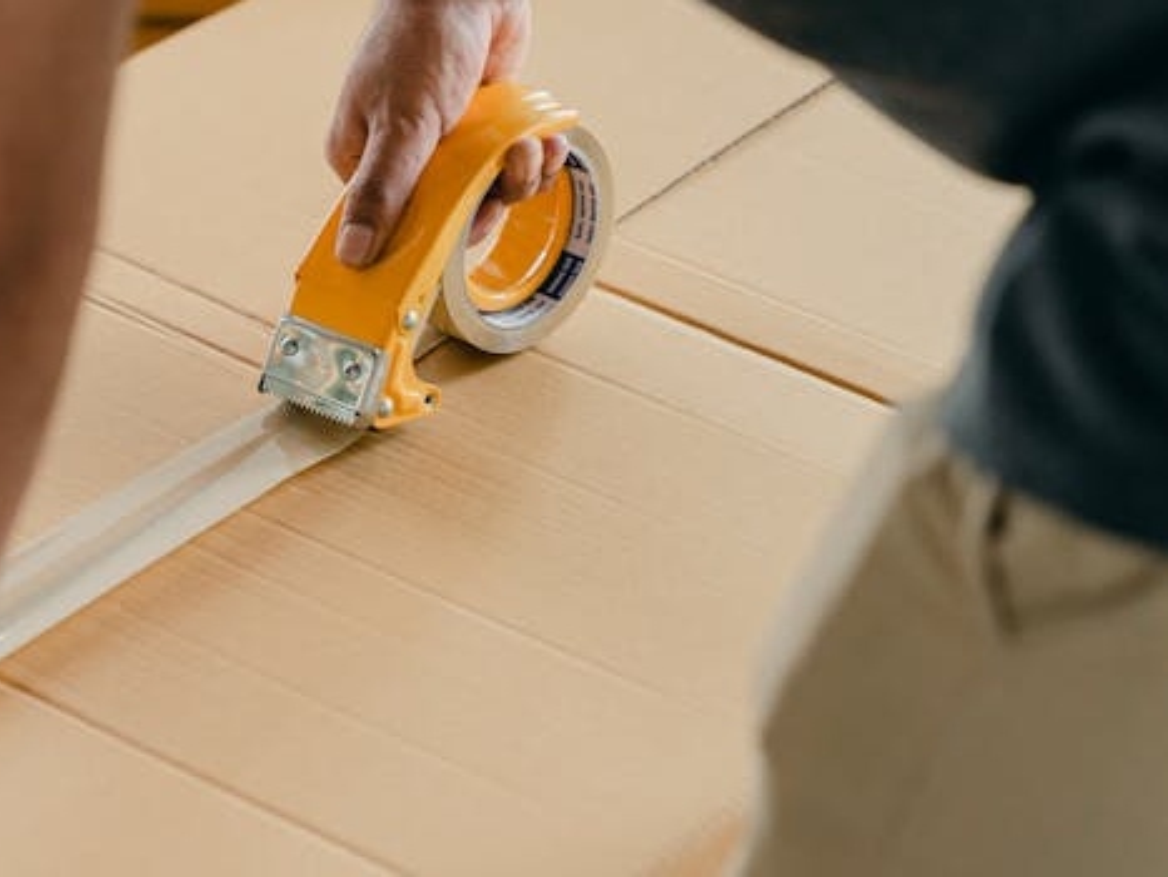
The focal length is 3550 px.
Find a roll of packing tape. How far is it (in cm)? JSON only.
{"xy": [532, 259], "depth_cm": 149.9}
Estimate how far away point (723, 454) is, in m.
1.43
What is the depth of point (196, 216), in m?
1.54
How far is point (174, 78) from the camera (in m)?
1.63
